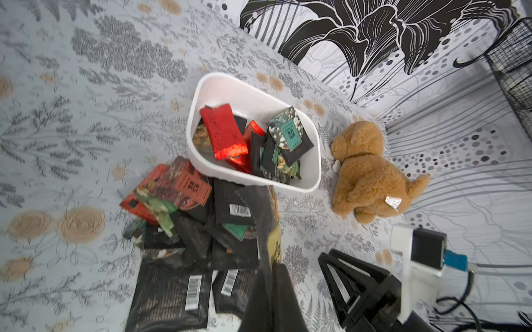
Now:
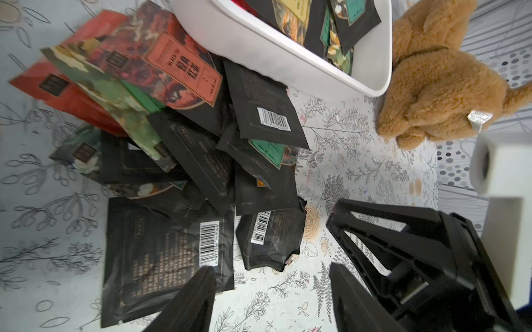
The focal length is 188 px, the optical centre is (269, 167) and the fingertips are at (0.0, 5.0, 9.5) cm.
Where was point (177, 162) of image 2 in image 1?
[180, 237]
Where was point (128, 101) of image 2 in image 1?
[162, 208]
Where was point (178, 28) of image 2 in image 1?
[191, 167]
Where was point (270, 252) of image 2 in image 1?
[237, 303]
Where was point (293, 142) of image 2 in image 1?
[251, 223]
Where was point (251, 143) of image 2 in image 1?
[224, 225]
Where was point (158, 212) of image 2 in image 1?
[166, 267]
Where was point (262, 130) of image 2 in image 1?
[230, 217]
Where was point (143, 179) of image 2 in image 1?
[162, 247]
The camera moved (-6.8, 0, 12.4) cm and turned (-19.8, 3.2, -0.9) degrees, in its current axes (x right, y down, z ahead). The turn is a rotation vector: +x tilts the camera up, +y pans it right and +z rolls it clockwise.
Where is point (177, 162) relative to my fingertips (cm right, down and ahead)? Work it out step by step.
Same point in image 1: (180, 237)
Lens distortion: small
With the camera's turn undone = (180, 237) rotated by (19.8, -3.2, 0.9) degrees = (172, 169)
Shift in y = 169 − 162 = 7 px, too small to triangulate
Depth by eye ≈ 12.8 cm
Right of the camera = (x − centre x) × depth / focal length = (177 − 269) × 12.8 / 188 = -6.3 cm
Down from the camera = (y − centre y) × depth / focal length = (162 − 167) × 12.8 / 188 = -0.3 cm
From the fingertips = (right, down, depth) − fingertips = (-6.3, -0.3, 12.8) − (0.0, 5.0, 9.5) = (-6.3, -5.3, 3.3) cm
Between the fingers? no
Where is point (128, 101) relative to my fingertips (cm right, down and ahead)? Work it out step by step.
Same point in image 1: (162, 208)
Lens distortion: small, but non-square pixels can throw off triangulation
Depth by eye ≈ 11.4 cm
Right of the camera ≈ -8.6 cm
Down from the camera ≈ -3.8 cm
From the fingertips = (right, down, depth) − fingertips = (-8.6, -3.8, 11.4) − (0.0, 5.0, 9.5) = (-8.6, -8.8, 1.9) cm
Between the fingers? no
